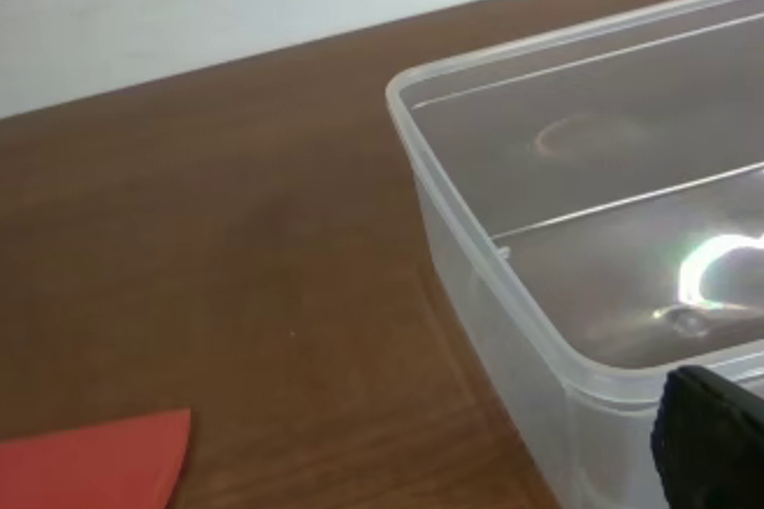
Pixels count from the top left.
What planar move lines the claw up with the orange scraper at (x=61, y=493), no forward motion? Use mm.
Answer:
92 millimeters left, then 173 millimeters down
Along the gripper's forward direction, how far do the fingertips have left to the orange scraper at (x=61, y=493)? Use mm.
Answer:
126 millimeters
